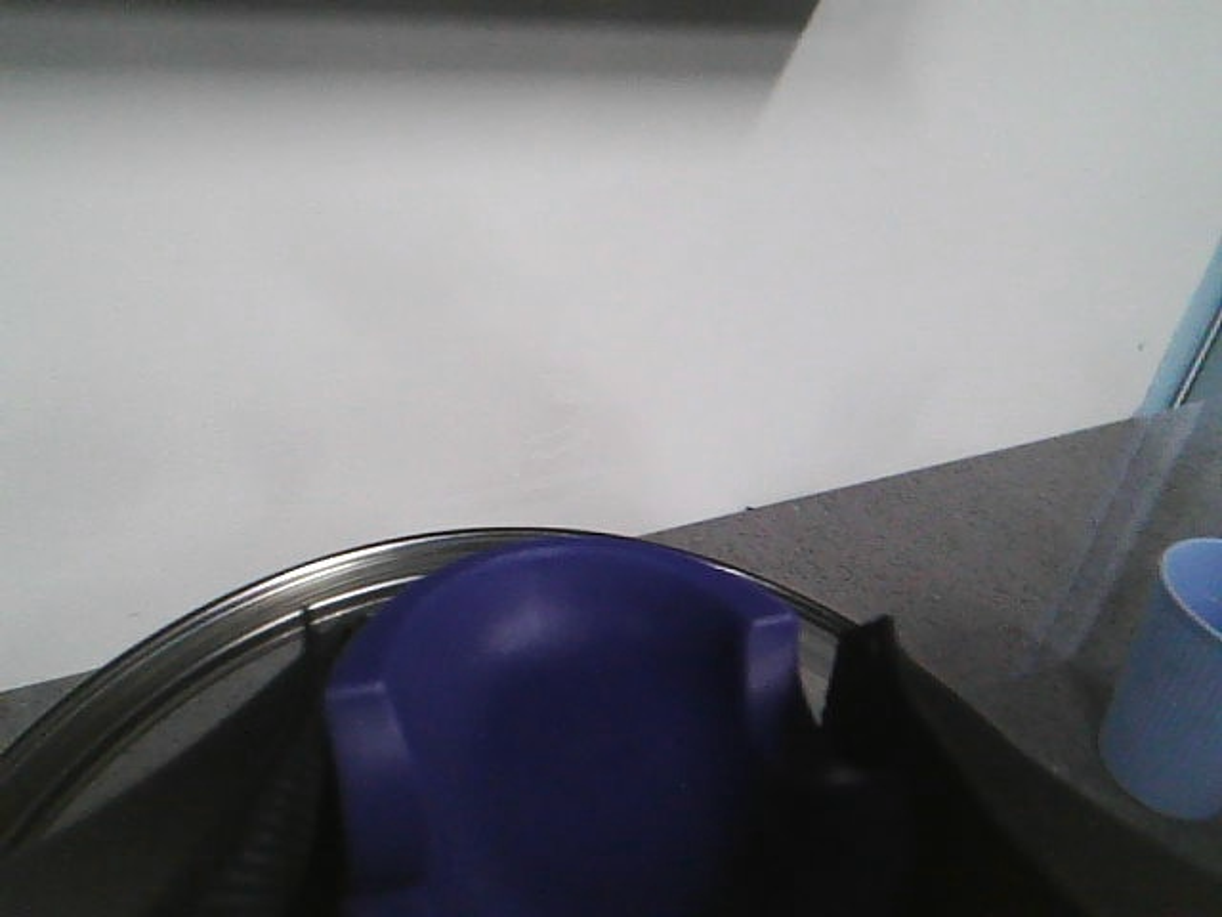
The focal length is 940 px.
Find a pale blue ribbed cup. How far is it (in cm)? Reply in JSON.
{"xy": [1159, 736], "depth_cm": 40.0}
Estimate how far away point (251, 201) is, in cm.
33.9
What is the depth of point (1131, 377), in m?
0.685
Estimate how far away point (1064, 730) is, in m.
0.449
